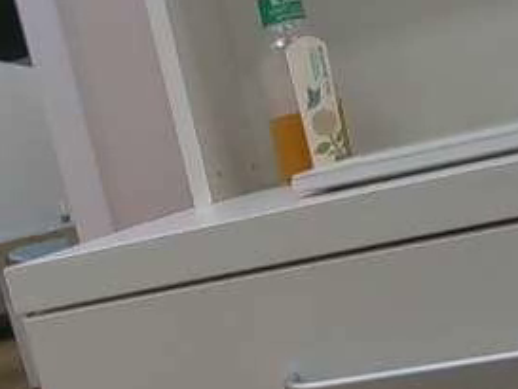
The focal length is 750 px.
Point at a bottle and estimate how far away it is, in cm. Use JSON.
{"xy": [310, 129], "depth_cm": 66.6}
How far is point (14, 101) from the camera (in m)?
6.103
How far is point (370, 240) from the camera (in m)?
0.338
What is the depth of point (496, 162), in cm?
33.3
